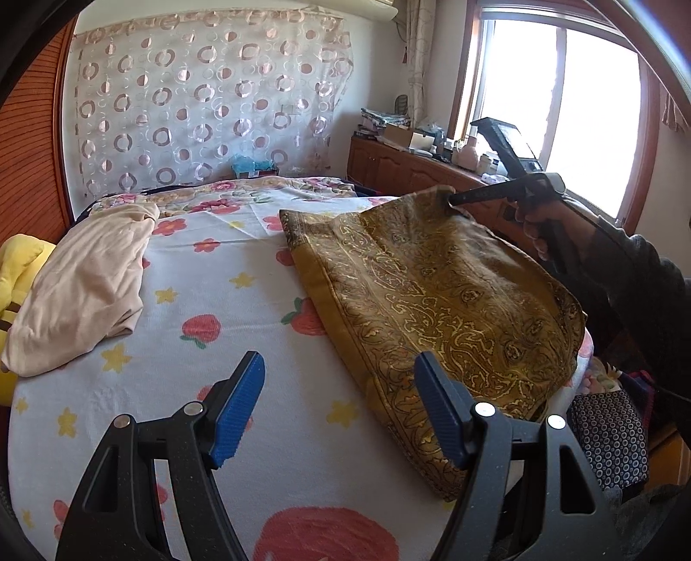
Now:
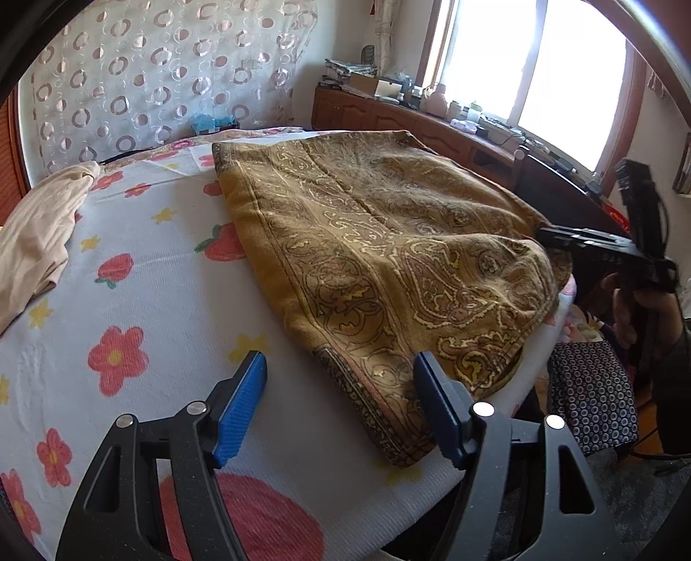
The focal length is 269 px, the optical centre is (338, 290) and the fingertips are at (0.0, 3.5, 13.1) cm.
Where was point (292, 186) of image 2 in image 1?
[357, 264]
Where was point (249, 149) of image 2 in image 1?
[316, 222]
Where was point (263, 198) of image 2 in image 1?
[336, 281]
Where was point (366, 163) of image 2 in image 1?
[416, 238]
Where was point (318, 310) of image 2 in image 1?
[388, 388]
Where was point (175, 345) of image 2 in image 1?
[277, 407]
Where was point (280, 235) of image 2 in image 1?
[355, 322]
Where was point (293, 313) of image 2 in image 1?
[371, 393]
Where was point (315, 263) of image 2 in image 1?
[385, 350]
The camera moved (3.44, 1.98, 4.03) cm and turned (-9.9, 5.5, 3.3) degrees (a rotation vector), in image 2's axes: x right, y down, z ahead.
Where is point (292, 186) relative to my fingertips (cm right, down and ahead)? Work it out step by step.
In image 1: (357, 264)
Lens distortion: too large to triangulate
Depth by eye ~ 21.8 cm
Right of the camera ~ -4.0 cm
Down from the camera ~ -9.0 cm
Offset = (right, down, depth) - fingertips = (-4.0, -9.0, 21.8) - (0.0, 3.5, 13.1) = (-4.0, -12.5, 8.7) cm
Would closing now pinch that exact spot? no
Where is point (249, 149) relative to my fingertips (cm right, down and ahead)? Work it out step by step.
In image 1: (316, 222)
Lens distortion: too large to triangulate
Depth by eye ~ 25.1 cm
Right of the camera ~ -9.6 cm
Down from the camera ~ -15.2 cm
Offset = (right, down, depth) - fingertips = (-9.6, -15.2, 25.1) - (0.0, 3.5, 13.1) = (-9.6, -18.7, 12.0) cm
Would closing now pinch that exact spot? no
